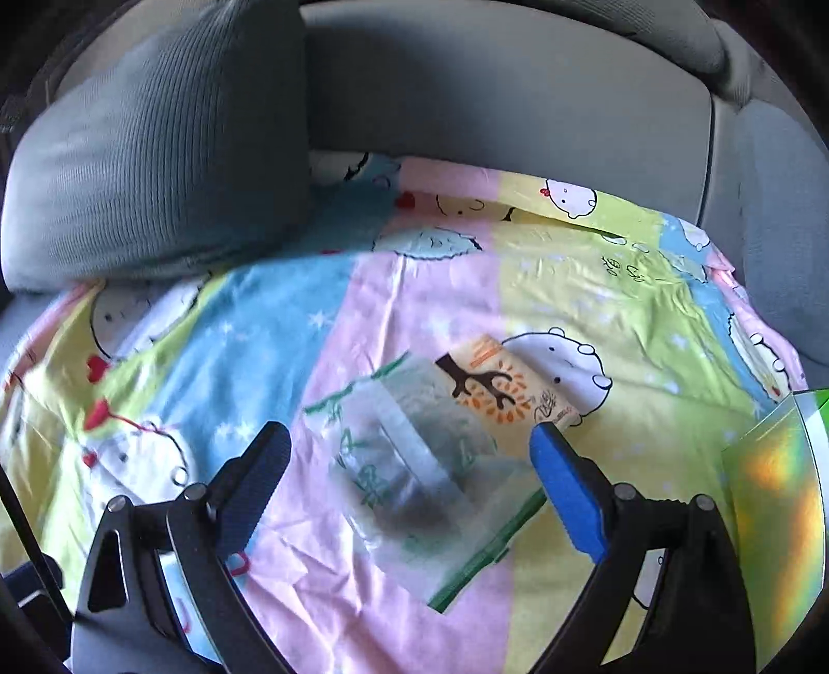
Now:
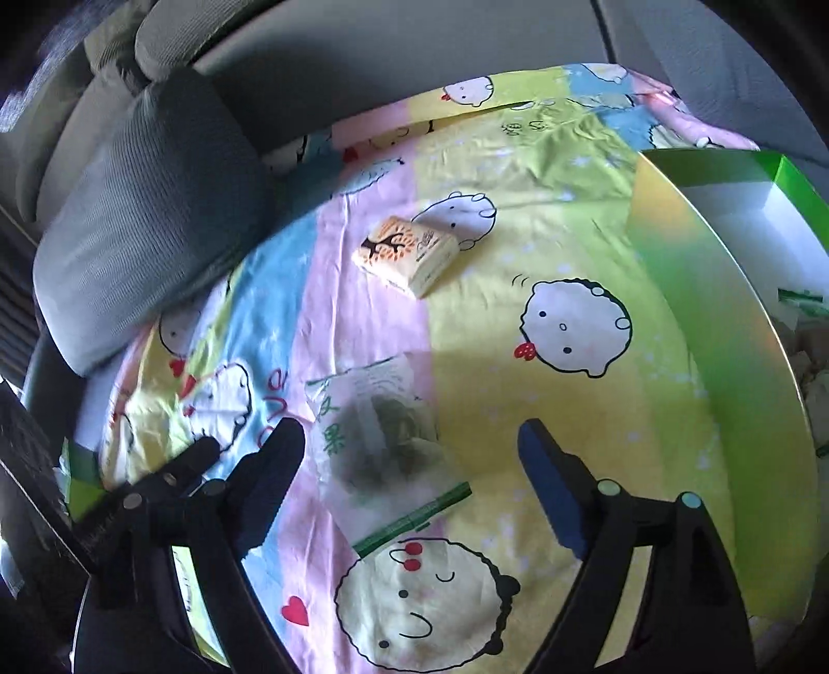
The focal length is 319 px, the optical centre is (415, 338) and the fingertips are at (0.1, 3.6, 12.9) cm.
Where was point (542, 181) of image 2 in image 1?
[649, 355]
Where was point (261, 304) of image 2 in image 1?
[235, 356]
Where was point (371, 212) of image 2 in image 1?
[434, 300]
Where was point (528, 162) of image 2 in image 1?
[634, 322]
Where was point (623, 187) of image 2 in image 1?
[715, 390]
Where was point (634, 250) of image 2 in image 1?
[721, 471]
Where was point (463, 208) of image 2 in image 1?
[567, 357]
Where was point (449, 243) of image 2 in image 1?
[570, 420]
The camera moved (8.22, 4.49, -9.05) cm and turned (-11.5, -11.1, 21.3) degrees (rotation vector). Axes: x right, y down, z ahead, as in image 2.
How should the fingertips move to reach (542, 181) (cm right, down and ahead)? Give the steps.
In image 1: (649, 355)
Lens distortion: too large to triangulate
Depth ≈ 23.6 cm
Right of the camera ≈ 11.0 cm
Down from the camera ≈ -13.6 cm
Offset = (right, down, depth) - fingertips = (11.0, -13.6, 23.6) - (0.1, 3.6, 12.9) = (10.9, -17.2, 10.7) cm
Between the fingers? no
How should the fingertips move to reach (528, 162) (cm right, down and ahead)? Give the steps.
In image 1: (634, 322)
Lens distortion: too large to triangulate
Depth ≈ 25.5 cm
Right of the camera ≈ 10.7 cm
Down from the camera ≈ -16.6 cm
Offset = (right, down, depth) - fingertips = (10.7, -16.6, 25.5) - (0.1, 3.6, 12.9) = (10.6, -20.2, 12.6) cm
Between the fingers? no
